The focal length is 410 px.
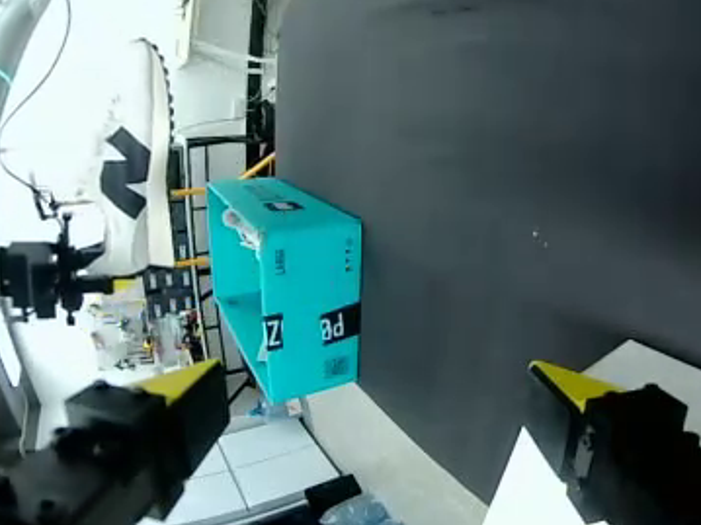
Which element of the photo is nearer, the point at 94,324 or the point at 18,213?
the point at 18,213

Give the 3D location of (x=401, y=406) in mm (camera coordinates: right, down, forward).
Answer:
(74, 219, 591)

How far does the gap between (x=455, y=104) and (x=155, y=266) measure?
16.10 inches

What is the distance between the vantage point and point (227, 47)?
2.932m

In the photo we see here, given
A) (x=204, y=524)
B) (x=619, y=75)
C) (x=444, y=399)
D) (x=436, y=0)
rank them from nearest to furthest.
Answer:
(x=619, y=75)
(x=436, y=0)
(x=444, y=399)
(x=204, y=524)

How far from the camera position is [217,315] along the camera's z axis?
11.676ft

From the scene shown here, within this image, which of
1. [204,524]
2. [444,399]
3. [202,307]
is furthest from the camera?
[202,307]

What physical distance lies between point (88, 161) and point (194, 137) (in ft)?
8.988

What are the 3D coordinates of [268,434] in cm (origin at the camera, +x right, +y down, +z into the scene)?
(-71.5, 149.6, 330.0)

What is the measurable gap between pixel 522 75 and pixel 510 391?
1.031 ft

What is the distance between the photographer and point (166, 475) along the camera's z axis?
7.5 cm

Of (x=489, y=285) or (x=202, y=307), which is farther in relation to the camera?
(x=202, y=307)

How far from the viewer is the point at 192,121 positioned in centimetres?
297.9

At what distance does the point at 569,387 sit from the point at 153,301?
312.8 cm

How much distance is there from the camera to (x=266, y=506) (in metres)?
2.641

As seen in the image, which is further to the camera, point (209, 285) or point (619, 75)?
point (209, 285)

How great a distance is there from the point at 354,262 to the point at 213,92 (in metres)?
2.944

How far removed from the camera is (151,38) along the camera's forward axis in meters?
2.571

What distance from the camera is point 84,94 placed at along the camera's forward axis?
8.163 ft

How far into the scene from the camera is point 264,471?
9.611ft

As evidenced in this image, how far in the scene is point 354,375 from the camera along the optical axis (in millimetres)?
691

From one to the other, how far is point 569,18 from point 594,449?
33.2 centimetres

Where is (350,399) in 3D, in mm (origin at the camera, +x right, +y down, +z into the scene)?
(-6, 884, 2557)
